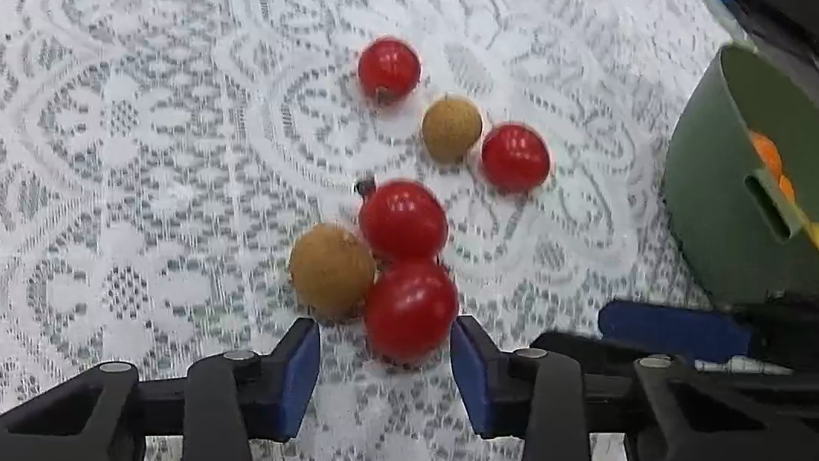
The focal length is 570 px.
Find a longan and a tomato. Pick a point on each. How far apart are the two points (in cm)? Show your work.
Longan: pixel (450, 128), depth ≈ 23.9 cm
Tomato: pixel (514, 157), depth ≈ 24.1 cm
Difference in the image plane ≈ 3.0 cm
Depth difference = 24.1 − 23.9 = 0.2 cm
Total distance = √(difference in the image plane² + depth difference²) = √(3.0² + 0.2²) = 3.0 cm
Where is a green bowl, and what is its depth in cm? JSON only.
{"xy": [714, 174], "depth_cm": 23.8}
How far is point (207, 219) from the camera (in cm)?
19.0
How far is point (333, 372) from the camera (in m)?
0.175
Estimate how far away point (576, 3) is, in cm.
41.9
